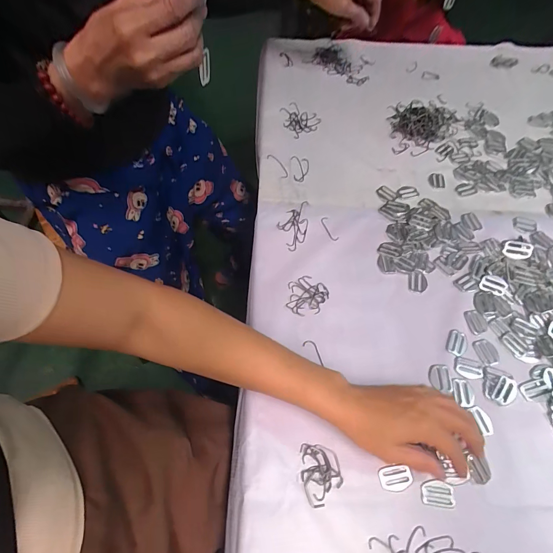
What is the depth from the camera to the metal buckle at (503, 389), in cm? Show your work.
Edge pixels: (511, 378), (498, 404)
Actual size across the line of sight ≈ 3.4 cm
Size in pixels = √((511 − 498)² + (404 − 378)²) = 29 px
Focal length ≈ 330 px
Distance from the camera = focal length × actual size ÷ size in pixels = 330 × 3.4 ÷ 29 = 38.7 cm
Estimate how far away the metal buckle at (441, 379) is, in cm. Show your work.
Edge pixels: (441, 364), (441, 392)
Actual size across the line of sight ≈ 3.3 cm
Size in pixels = 392 − 364 = 28 px
Distance from the camera = focal length × actual size ÷ size in pixels = 330 × 3.3 ÷ 28 = 38.9 cm
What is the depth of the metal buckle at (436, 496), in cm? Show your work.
Edge pixels: (421, 494), (454, 494)
Actual size across the line of sight ≈ 3.4 cm
Size in pixels = 454 − 421 = 33 px
Distance from the camera = focal length × actual size ÷ size in pixels = 330 × 3.4 ÷ 33 = 34.0 cm
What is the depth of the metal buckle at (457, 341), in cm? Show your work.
Edge pixels: (456, 329), (456, 356)
Actual size across the line of sight ≈ 3.3 cm
Size in pixels = 356 − 329 = 27 px
Distance from the camera = focal length × actual size ÷ size in pixels = 330 × 3.3 ÷ 27 = 40.3 cm
